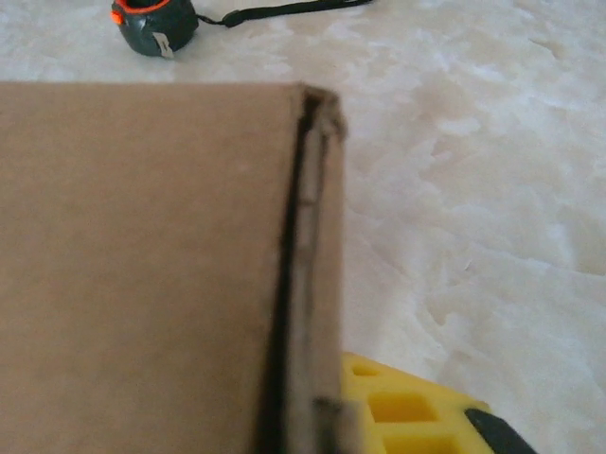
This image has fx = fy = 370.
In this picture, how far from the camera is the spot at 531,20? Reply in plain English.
Maybe 27.8 cm.
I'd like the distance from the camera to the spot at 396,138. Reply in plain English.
Its depth is about 22.8 cm.
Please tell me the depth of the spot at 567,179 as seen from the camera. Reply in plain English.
It's about 20.4 cm away.
